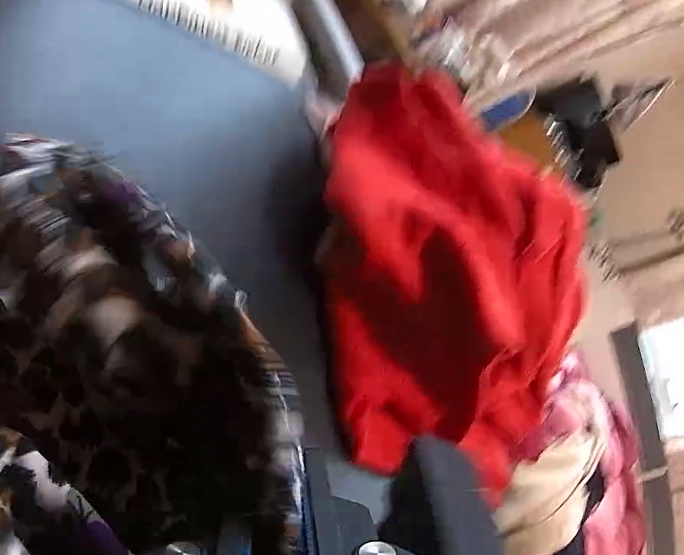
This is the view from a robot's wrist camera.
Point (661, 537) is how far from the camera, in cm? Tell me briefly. The distance between the lens and point (661, 537) is 206.2 cm.
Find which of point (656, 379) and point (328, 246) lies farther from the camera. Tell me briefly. For point (656, 379) versus point (328, 246), the deeper object is point (656, 379).
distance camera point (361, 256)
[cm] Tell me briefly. Point (361, 256) lies at roughly 36.8 cm from the camera.
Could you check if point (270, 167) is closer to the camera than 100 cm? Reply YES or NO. YES
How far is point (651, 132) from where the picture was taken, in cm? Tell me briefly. The distance from the camera to point (651, 132) is 230.4 cm.
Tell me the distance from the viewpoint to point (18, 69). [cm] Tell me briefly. Seen from the camera, point (18, 69) lies at a depth of 22.8 cm.
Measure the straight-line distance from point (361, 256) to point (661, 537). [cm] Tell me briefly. The straight-line distance between point (361, 256) and point (661, 537) is 301.0 cm.
